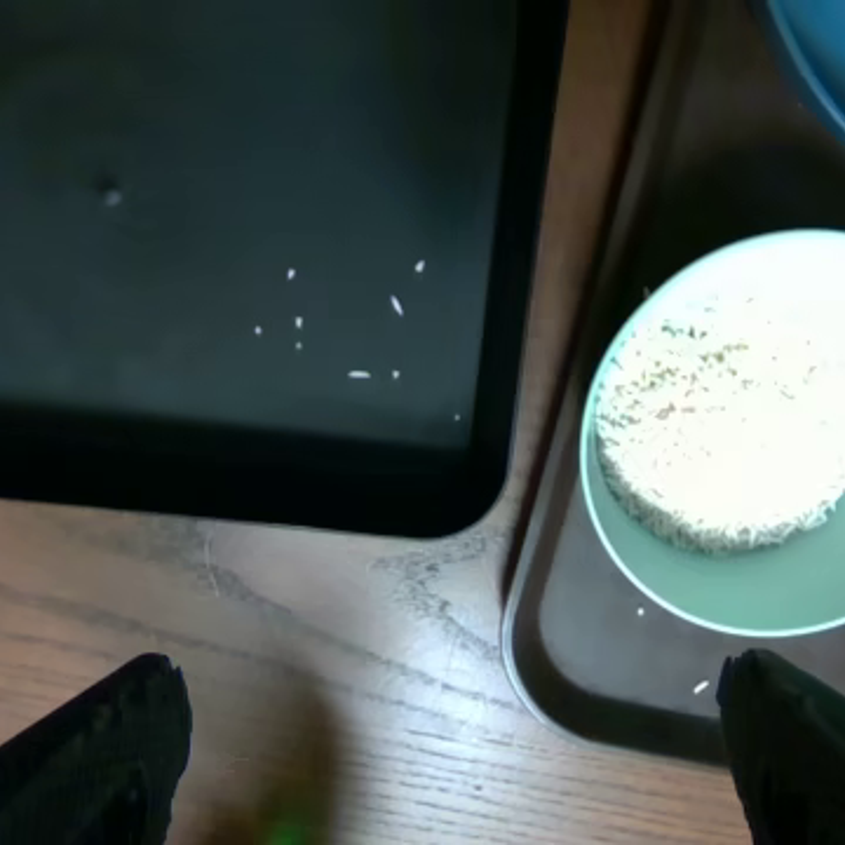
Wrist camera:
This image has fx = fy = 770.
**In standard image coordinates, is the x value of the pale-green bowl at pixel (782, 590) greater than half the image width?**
yes

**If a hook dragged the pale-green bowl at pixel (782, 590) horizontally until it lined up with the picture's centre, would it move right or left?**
left

